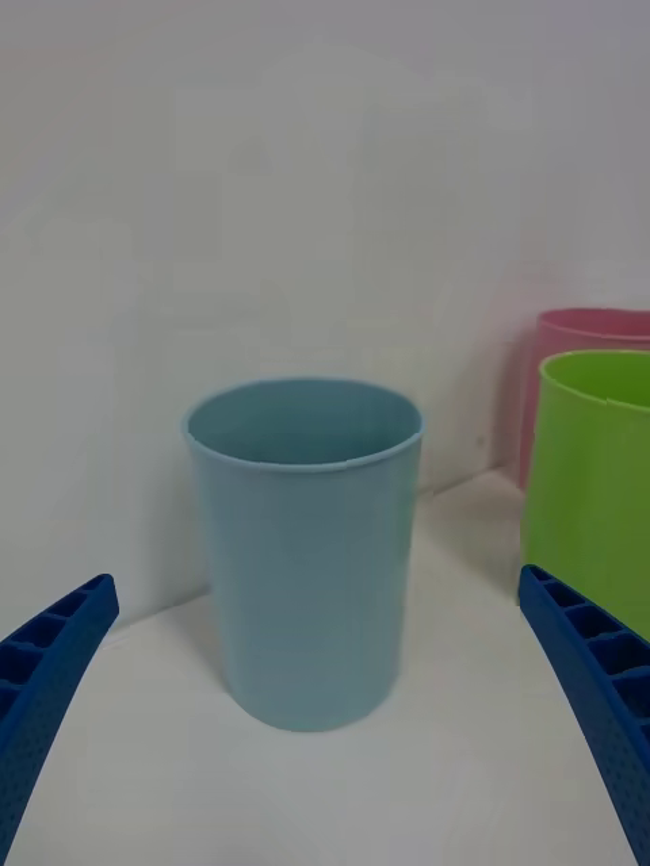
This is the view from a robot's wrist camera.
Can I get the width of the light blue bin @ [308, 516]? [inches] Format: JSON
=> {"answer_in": 5.4}
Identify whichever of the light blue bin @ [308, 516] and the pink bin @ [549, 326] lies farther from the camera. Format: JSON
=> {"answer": "pink bin"}
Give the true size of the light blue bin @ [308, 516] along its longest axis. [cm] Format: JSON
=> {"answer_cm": 26.7}
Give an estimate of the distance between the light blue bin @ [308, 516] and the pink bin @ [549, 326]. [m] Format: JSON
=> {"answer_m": 0.423}
